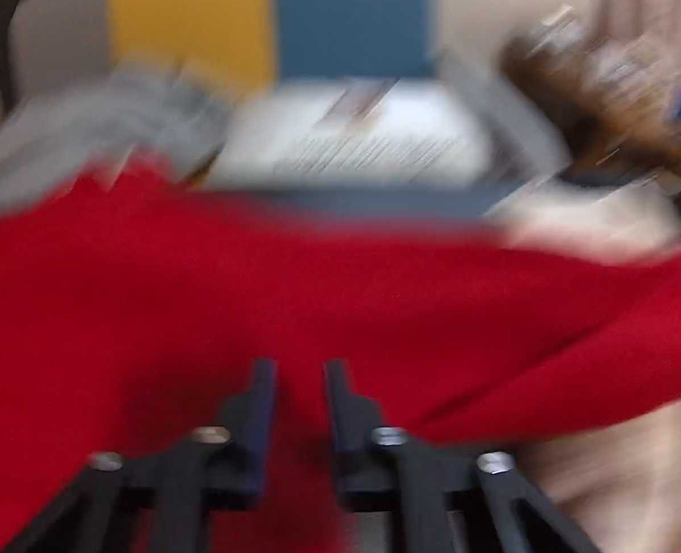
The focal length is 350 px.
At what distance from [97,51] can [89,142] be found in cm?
32.4

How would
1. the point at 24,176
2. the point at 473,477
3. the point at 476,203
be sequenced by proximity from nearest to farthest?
the point at 473,477 < the point at 476,203 < the point at 24,176

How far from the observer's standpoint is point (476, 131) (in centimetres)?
54.5

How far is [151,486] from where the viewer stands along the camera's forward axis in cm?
6.1

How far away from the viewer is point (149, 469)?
6.6 cm

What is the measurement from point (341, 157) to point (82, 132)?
1.578ft

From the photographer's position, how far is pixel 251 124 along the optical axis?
0.523 meters

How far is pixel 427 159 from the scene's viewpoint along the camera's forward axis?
531mm

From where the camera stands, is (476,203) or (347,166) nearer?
(476,203)

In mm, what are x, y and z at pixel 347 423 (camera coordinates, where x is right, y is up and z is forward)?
(3, -40, 90)

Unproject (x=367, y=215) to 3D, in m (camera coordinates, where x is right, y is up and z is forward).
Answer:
(0.024, 0.051, 0.294)

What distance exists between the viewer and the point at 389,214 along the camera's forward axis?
0.975 feet

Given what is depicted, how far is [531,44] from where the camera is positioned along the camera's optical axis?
77.1 centimetres

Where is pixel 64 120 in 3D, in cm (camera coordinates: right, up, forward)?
(-52.6, 31.1, 46.6)

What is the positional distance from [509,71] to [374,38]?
24.33 inches

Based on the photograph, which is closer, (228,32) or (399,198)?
(399,198)

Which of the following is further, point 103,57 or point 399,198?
point 103,57

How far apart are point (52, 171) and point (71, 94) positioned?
0.708 ft

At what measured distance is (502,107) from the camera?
480mm

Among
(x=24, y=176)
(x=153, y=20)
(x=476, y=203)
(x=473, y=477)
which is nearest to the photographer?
(x=473, y=477)

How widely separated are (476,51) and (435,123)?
0.711 metres

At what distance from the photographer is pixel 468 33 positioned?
888 mm

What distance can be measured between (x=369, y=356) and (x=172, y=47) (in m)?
0.798
